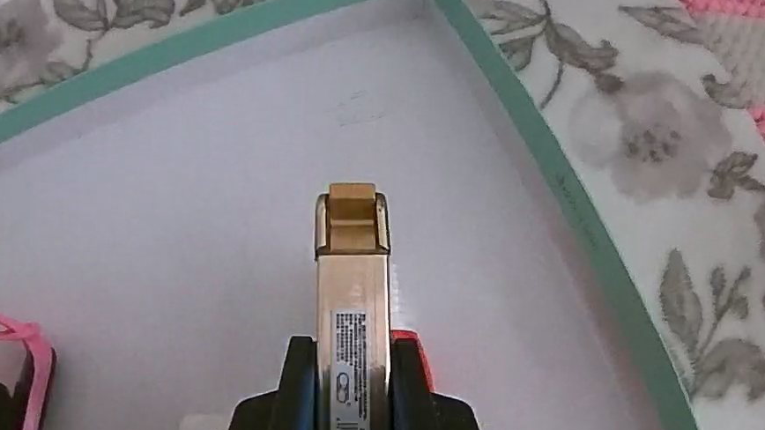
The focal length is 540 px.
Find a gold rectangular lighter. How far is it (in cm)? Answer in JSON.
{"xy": [353, 235], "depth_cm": 11.8}
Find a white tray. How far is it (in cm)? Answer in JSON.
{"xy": [133, 211], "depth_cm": 18.9}
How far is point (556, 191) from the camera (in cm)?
16.2
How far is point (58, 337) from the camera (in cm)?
17.1
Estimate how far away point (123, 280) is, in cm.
17.8
